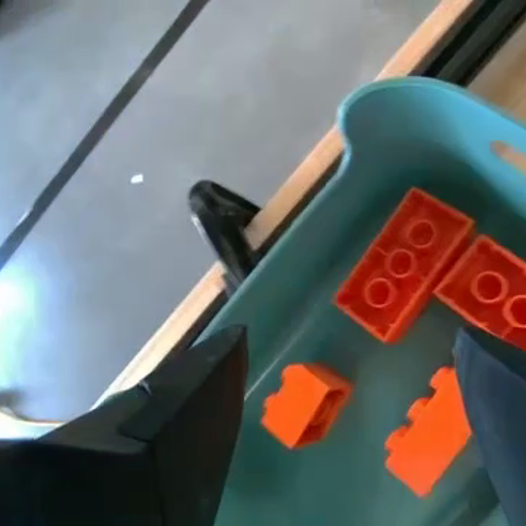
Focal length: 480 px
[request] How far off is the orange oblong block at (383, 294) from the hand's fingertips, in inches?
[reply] Roughly 4.3 in.
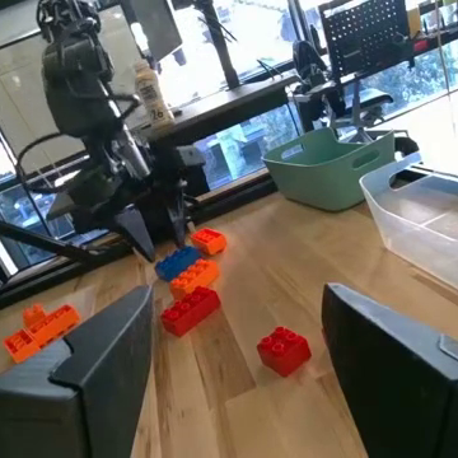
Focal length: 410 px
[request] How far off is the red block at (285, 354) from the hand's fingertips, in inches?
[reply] Roughly 9.8 in.
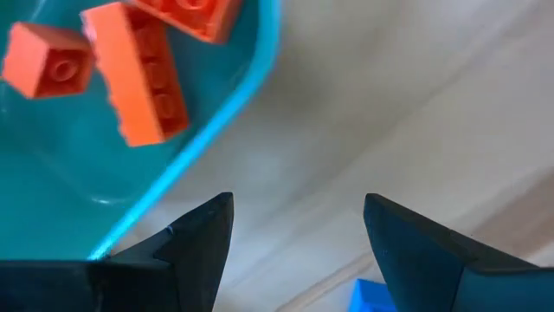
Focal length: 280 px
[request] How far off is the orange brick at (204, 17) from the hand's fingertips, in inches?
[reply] Roughly 3.9 in.
